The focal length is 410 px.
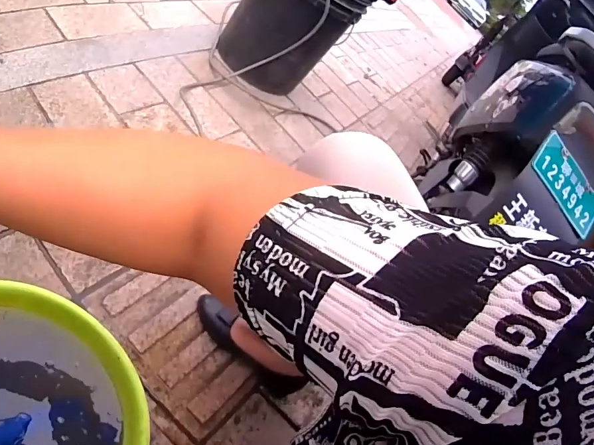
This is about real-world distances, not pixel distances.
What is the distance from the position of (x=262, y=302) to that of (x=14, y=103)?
0.788 meters

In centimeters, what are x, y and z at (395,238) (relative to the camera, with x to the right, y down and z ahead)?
(3.8, 0.7, 15.4)

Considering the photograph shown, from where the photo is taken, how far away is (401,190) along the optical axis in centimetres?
45.7

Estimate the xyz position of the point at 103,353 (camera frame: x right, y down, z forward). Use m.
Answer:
(-0.238, 0.175, 0.464)

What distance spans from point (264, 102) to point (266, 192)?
3.482ft

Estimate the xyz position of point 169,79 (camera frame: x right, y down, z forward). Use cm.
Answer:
(-33.9, -38.4, 101.3)

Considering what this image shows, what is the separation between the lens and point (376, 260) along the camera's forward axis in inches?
5.85

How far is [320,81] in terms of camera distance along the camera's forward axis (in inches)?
62.13

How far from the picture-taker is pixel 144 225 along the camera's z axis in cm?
20.3

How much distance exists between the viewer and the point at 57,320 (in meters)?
0.439

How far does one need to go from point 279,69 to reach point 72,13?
65.0 centimetres

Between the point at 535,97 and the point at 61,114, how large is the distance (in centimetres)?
98.7

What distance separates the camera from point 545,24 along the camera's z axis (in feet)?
4.335

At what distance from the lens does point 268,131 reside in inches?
45.55

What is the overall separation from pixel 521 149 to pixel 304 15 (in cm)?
68.7

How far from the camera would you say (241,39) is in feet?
3.841

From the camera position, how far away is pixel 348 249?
156mm
